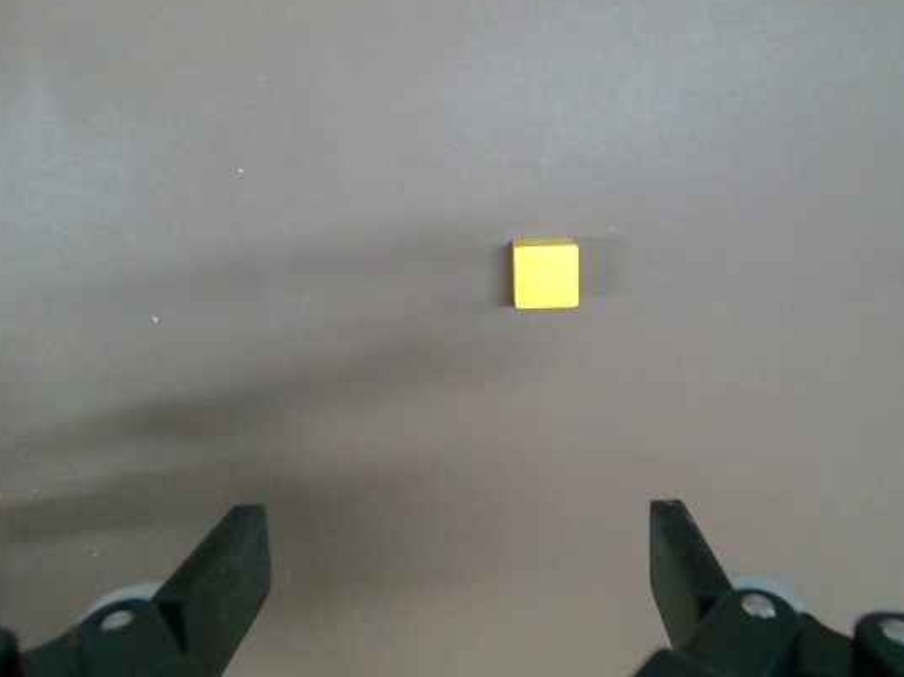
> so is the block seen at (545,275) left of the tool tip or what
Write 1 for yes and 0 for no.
0
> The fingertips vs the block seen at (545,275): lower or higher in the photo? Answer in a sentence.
The fingertips are lower in the photo.
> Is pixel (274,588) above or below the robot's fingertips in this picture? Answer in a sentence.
Pixel (274,588) appears below the robot's fingertips in the picture.
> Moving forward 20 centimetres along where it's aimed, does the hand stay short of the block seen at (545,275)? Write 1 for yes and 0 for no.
1
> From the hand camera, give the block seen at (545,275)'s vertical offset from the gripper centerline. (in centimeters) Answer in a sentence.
The vertical component of the block seen at (545,275)'s offset from the gripper axis, in the wrist image, is 2.0 centimetres up.
